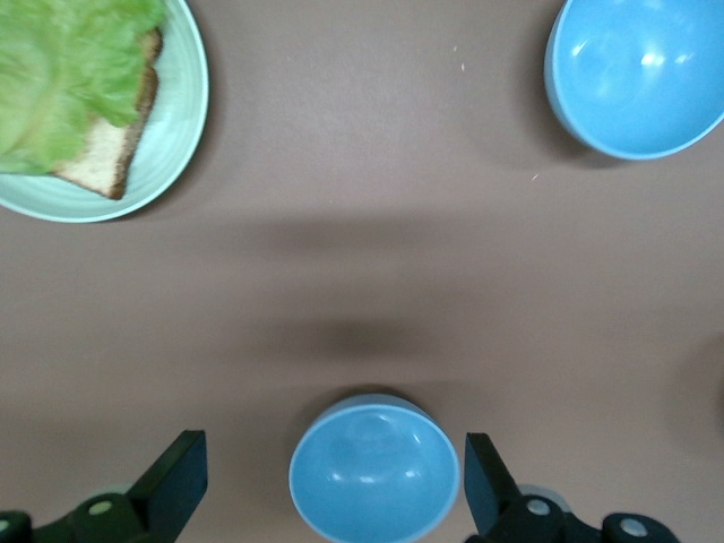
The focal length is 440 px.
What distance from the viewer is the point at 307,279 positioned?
0.355 m

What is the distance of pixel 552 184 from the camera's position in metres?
0.345

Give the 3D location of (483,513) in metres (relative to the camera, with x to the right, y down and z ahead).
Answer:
(0.034, 0.068, 0.124)

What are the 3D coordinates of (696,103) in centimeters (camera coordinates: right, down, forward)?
(23.1, -12.1, 30.3)

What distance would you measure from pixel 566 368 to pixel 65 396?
1.423 feet

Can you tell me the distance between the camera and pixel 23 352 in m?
0.358

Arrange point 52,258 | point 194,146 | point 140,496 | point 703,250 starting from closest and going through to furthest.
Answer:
point 140,496, point 194,146, point 52,258, point 703,250

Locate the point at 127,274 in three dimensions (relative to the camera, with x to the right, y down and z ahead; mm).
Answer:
(-190, -2, 347)

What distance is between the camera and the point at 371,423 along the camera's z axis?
38.0 centimetres

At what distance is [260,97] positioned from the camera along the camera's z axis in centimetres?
32.0

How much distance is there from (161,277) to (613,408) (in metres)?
0.411

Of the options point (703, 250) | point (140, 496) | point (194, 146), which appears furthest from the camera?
point (703, 250)

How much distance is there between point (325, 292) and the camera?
0.358 meters

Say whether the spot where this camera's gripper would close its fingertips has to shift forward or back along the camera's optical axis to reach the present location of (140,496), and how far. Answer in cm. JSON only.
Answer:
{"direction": "back", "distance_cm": 5.1}

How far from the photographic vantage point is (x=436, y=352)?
37.6cm

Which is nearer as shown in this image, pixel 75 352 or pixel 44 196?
pixel 44 196

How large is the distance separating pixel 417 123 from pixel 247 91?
12.8 cm

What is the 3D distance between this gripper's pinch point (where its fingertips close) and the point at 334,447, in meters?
0.234

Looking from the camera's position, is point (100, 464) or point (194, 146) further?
point (100, 464)

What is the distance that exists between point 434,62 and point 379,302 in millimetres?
187

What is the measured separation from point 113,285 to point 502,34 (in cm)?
35.5

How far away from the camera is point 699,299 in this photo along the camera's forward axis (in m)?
0.375

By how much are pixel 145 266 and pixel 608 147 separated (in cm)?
35.3

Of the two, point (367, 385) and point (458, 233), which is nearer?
point (458, 233)

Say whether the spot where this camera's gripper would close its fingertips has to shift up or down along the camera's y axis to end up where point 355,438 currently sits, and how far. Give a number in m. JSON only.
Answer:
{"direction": "down", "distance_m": 0.080}

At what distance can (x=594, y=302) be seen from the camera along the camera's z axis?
0.371 metres

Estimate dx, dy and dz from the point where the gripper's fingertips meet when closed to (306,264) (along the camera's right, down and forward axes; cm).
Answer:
(-3.7, -7.2, 18.7)
